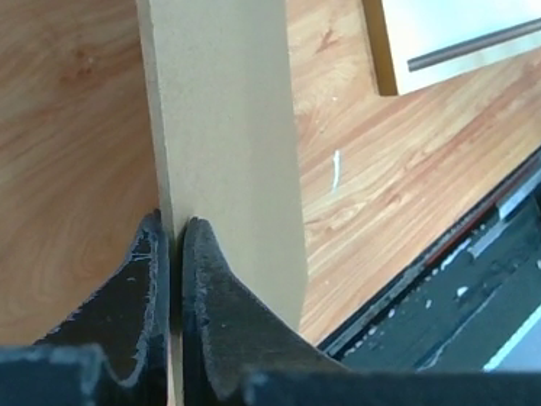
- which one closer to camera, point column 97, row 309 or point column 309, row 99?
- point column 97, row 309
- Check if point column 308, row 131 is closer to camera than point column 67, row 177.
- no
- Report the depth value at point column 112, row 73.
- 38.3 centimetres
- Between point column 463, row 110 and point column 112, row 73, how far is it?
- 33.1 centimetres
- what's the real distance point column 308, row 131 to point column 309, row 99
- 2.4 centimetres
